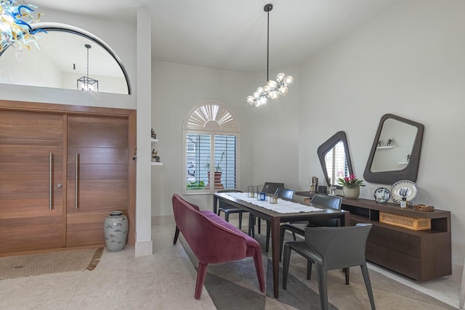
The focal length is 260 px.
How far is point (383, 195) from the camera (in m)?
3.484
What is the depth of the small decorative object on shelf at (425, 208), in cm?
288.3
